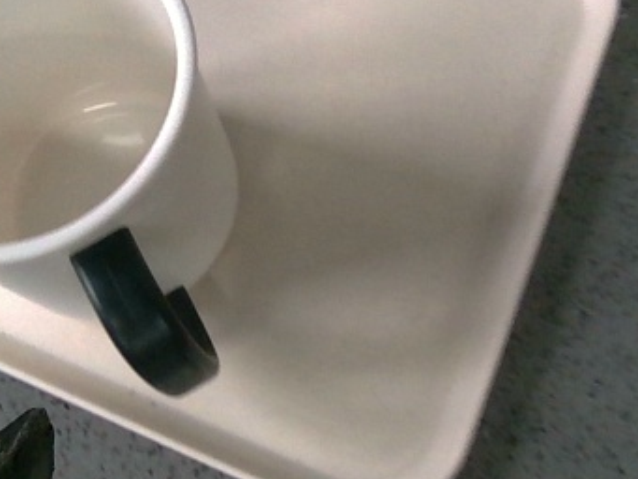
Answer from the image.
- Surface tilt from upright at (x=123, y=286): 66 degrees
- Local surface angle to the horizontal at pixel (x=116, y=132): 3 degrees
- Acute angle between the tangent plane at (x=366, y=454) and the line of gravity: 89 degrees
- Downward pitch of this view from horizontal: 69 degrees
